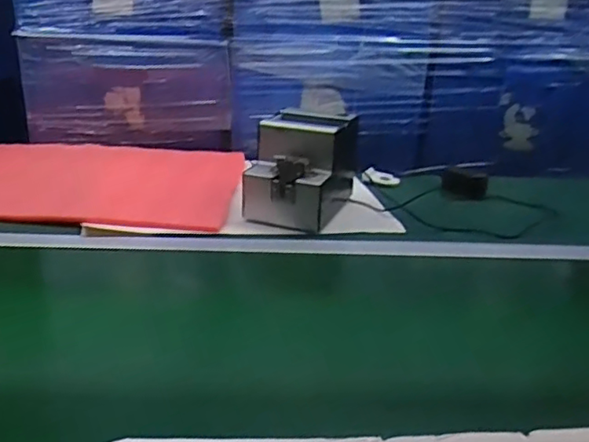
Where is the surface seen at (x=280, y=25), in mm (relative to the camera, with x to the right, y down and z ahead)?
(-28, -387, 1204)

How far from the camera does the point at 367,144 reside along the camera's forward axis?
1.310m

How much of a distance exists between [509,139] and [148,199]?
781 millimetres

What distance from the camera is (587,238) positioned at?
104.0 centimetres

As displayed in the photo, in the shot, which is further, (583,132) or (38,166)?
(583,132)

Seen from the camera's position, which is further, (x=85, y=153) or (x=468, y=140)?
(x=468, y=140)

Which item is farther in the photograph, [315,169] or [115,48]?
[115,48]

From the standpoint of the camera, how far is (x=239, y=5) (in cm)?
119.3

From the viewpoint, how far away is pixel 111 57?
1167 mm

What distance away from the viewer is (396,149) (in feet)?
4.396

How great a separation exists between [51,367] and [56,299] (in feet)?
0.440

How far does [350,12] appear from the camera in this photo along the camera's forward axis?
1212 mm

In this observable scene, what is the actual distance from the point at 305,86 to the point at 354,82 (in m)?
0.101

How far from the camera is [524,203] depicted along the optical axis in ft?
3.606

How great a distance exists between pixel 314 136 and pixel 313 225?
0.132 meters

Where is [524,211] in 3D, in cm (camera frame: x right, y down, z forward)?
(39.9, -1.6, 107.4)

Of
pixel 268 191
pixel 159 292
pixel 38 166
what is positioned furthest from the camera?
pixel 159 292

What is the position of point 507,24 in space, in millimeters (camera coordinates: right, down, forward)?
(446, -411, 1299)

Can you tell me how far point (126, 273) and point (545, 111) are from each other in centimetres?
95.8

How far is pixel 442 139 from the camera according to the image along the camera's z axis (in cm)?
137.6

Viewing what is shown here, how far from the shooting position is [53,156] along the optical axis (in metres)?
1.185

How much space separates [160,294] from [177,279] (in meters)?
0.047

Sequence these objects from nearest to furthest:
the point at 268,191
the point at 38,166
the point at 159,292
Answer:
the point at 268,191
the point at 38,166
the point at 159,292
